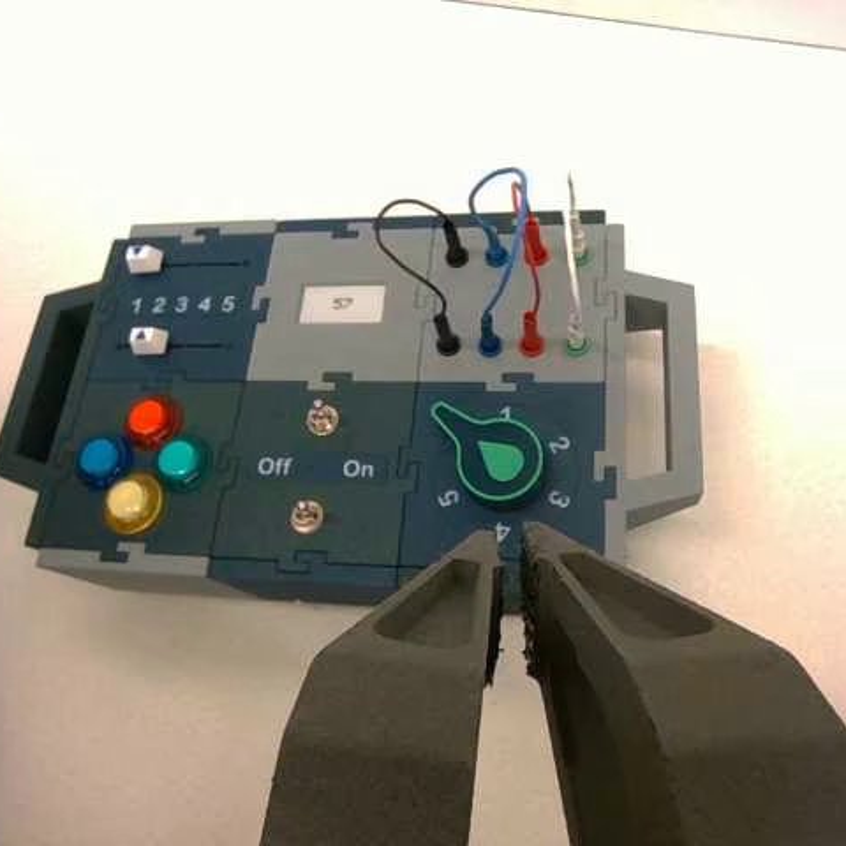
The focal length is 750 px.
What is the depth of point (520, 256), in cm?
42.4
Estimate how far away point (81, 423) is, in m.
0.429
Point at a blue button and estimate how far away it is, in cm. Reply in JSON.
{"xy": [103, 453], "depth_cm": 41.0}
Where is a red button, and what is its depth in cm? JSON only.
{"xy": [154, 418], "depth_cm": 41.2}
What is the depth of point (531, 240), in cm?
41.1
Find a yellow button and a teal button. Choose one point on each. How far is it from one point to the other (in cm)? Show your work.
Yellow button: pixel (134, 497), depth ≈ 39.6 cm
Teal button: pixel (180, 457), depth ≈ 40.0 cm
Difference across the image ≈ 3.1 cm
Depth difference = 40.0 - 39.6 = 0.4 cm
Straight-line distance = sqrt(difference across the image^2 + depth difference^2) = sqrt(3.1^2 + 0.4^2) = 3.1 cm
